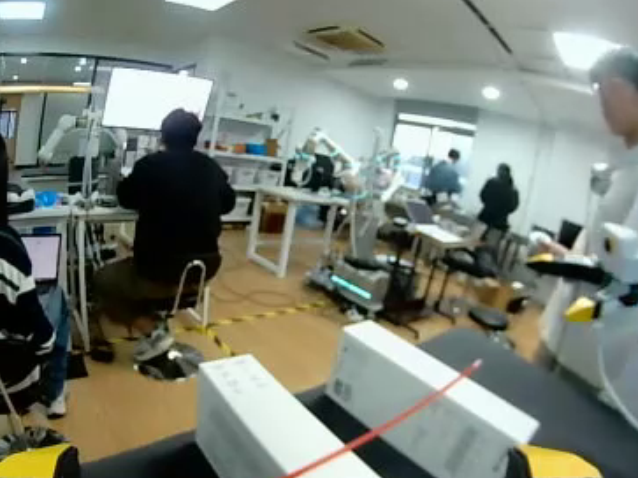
**Point [380, 410] nearer to the lens than the tape at [350, 447]? Return a boolean.**
False

**Point [115, 229] nearer to the lens than point [152, 290]? Return a boolean.**
False

**Point [92, 473] nearer to the lens than point [78, 41]? Return a boolean.**
True

**Point [475, 290] nearer to the lens than point [88, 123]? Return a boolean.**
False

**Work out how far the tape at [350, 447] is from point [380, 410].**
Roughly 0.19 metres

**Checking: how far is point [92, 473] from point [78, 41]?**
Roughly 5.79 metres

**Please give distance of point [475, 290] from point [115, 229].**
Roughly 3.74 metres

**Could you work out the distance between point [88, 123] and point [152, 290]?**
Roughly 1.74 metres

